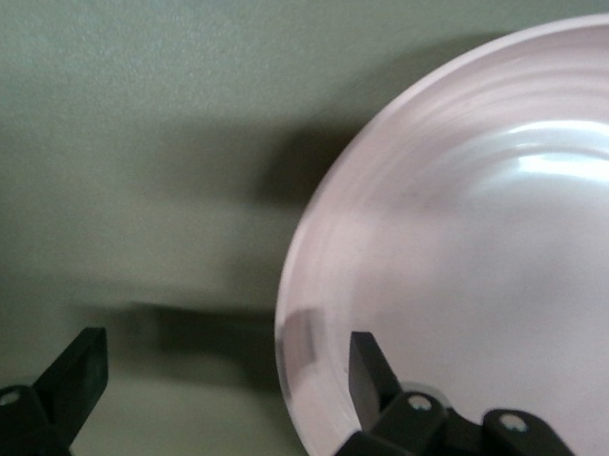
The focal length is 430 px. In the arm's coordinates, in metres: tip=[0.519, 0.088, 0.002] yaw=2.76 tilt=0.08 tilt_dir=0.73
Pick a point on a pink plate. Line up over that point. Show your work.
Pink plate: at (474, 255)
Where the gripper would land: (230, 346)
Error right in the picture ≈ 0.092 m
Error up in the picture ≈ 0.037 m
Picture right, in the arm's axes = (cos(yaw), sin(yaw)) = (cos(2.76), sin(2.76)) = (-0.928, 0.372)
Picture up, in the arm's axes = (-sin(yaw), cos(yaw)) = (-0.372, -0.928)
Move = error right × picture right + error up × picture up = 0.092 × (-0.928, 0.372) + 0.037 × (-0.372, -0.928) = (-0.099, 0.000) m
New position = tip + move = (0.519, 0.088) + (-0.099, 0.000) = (0.420, 0.088) m
Distance to move = √((-0.099)² + 0.000²) = 0.099 m
Already lined up (within 0.02 m)? 0.099 ≥ 0.02, so no
